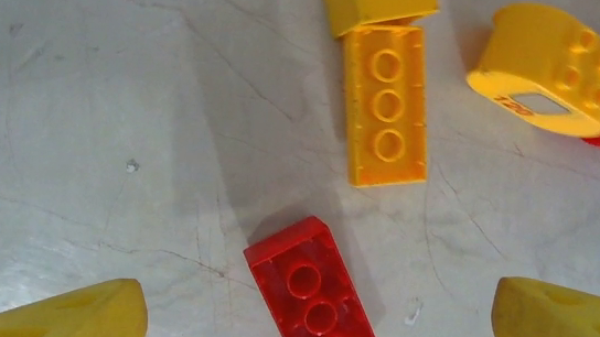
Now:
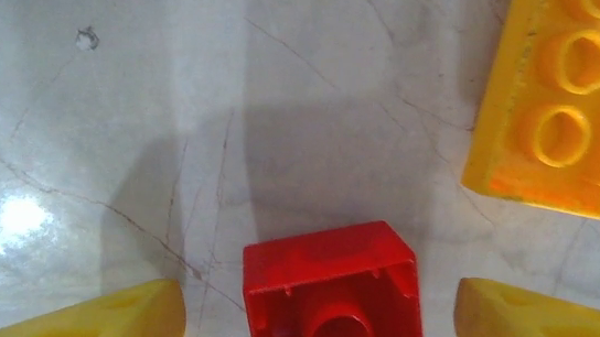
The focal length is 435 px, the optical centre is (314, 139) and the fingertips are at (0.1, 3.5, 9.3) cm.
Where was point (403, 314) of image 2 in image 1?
[331, 257]
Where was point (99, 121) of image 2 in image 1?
[149, 207]
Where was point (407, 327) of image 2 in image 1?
[335, 263]
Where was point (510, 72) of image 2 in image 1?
[352, 121]
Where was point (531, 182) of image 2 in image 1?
[384, 172]
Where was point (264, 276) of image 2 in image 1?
[257, 257]
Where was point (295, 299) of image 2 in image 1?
[275, 266]
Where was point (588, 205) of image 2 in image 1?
[416, 175]
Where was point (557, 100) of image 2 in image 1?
[382, 127]
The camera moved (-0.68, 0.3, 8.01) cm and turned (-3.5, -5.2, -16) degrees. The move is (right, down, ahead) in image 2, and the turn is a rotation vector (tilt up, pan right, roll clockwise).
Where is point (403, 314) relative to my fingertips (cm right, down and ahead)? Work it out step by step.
Same point in image 1: (331, 257)
Lens distortion: small
Corrected for the turn = (331, 257) rotated by (3.5, 5.2, 16) degrees = (340, 235)
Parallax in y = 235 - 314 = -79 px
Pixels from centre = 235 - 139 = 96 px
Depth = (focal length * move down - pixels from centre * move ahead) / parallax = (435 * 0.3 - 96 * 8.01) / (-79) = (130.5 - 768.96) / (-79) = -638.46 / (-79) = 8.1 cm
Right of the camera = (x - centre x) * depth / focal length = (403 - 314) * 8.1 / 435 = 1.7 cm
Down from the camera = (y - centre y) * depth / focal length = (314 - 139) * 8.1 / 435 = 3.3 cm
From the fingertips = (right, down, depth) - fingertips = (1.7, 3.3, 8.1) - (0.1, 3.5, 9.3) = (1.6, -0.2, -1.2) cm
Is that point where the fingertips would close? yes
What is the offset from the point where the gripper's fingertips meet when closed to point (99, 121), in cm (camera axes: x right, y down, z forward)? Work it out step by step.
Same point in image 1: (149, 207)
Lens distortion: small
Corrected for the turn = (149, 207) rotated by (3.5, 5.2, 16) degrees = (185, 138)
Parallax in x = 185 - 99 = 86 px
Pixels from centre = 185 - 314 = -129 px
Depth = (focal length * move right - pixels from centre * move ahead) / parallax = (435 * (-0.68) - (-129) * 8.01) / 86 = (-295.8 - (-1033.29)) / 86 = 737.49 / 86 = 8.6 cm
Right of the camera = (x - centre x) * depth / focal length = (99 - 314) * 8.6 / 435 = -4.3 cm
Down from the camera = (y - centre y) * depth / focal length = (121 - 139) * 8.6 / 435 = -0.4 cm
From the fingertips = (right, down, depth) - fingertips = (-4.3, -0.4, 8.6) - (0.1, 3.5, 9.3) = (-4.4, -3.9, -0.7) cm
Is that point where the fingertips would close? no
